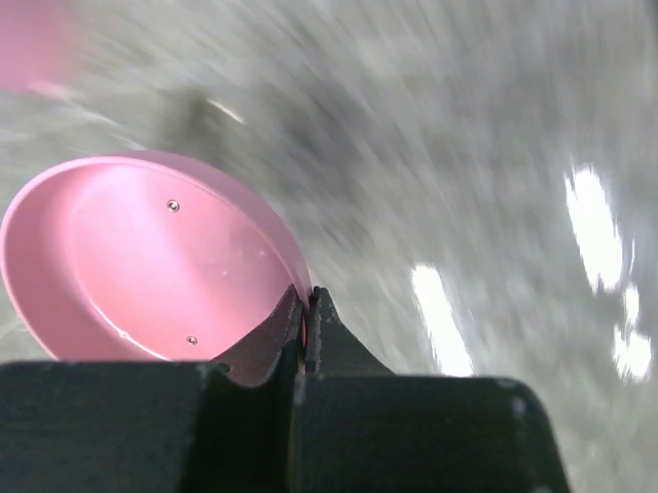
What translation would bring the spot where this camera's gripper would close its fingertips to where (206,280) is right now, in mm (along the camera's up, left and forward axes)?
(5, 42, 10)

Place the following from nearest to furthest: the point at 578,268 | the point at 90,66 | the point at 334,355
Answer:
1. the point at 334,355
2. the point at 578,268
3. the point at 90,66

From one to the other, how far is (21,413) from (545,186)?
11.09 inches

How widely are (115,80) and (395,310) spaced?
30.7cm

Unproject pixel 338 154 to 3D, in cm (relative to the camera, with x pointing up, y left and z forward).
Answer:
(6.9, -0.8, 29.4)

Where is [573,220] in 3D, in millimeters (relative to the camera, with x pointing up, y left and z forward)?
(18, -155, 253)

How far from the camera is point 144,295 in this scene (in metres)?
0.165

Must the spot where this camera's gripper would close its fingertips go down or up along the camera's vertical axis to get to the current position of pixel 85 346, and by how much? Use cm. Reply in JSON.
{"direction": "down", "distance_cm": 2.2}

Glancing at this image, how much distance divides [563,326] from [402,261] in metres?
0.114

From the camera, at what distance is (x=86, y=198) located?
0.469 feet

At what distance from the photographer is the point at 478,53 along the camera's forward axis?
0.256 m

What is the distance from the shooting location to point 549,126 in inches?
9.82

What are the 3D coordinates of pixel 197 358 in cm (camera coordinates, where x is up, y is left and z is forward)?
(-4.9, 5.8, 17.8)

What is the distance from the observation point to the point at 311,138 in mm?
299

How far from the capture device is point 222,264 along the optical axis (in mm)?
153

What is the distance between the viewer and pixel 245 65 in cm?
30.7

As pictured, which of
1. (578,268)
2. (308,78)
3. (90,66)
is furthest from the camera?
(90,66)

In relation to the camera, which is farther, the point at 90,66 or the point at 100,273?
the point at 90,66

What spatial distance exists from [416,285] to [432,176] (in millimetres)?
78

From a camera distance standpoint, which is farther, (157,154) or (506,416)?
(157,154)

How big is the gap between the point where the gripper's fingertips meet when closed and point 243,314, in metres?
0.032

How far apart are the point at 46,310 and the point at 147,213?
5.7cm

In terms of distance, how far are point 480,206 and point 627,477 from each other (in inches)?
8.02

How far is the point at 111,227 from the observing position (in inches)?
5.91

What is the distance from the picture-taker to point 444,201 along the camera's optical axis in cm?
27.5

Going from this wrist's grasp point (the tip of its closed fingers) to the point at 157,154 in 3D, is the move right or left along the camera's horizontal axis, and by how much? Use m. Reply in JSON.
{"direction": "left", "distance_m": 0.049}

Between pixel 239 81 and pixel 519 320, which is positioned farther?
pixel 239 81
